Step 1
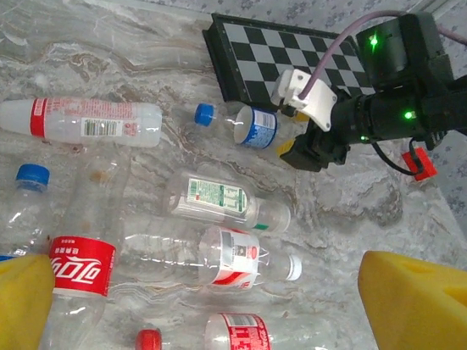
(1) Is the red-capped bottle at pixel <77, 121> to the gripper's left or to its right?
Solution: left
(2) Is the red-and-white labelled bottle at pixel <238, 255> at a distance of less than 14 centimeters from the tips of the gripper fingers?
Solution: no
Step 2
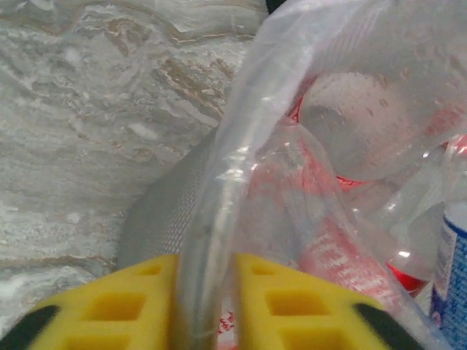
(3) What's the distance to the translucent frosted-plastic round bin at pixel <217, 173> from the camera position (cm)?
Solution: approximately 7.5 centimeters
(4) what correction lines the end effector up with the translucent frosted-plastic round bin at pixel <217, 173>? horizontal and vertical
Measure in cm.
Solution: 0.3 centimeters to the right, 3.4 centimeters up
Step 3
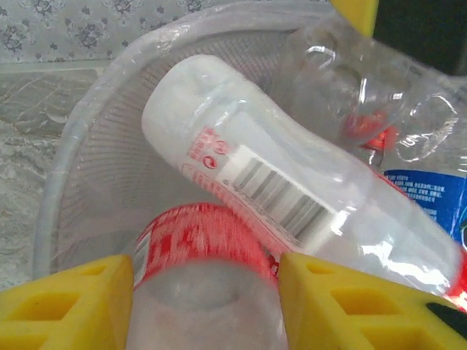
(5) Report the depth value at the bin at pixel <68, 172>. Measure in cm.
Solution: approximately 13.4 centimeters
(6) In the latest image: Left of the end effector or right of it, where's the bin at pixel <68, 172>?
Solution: left
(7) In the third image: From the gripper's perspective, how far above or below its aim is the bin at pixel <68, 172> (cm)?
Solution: 0.5 centimeters up
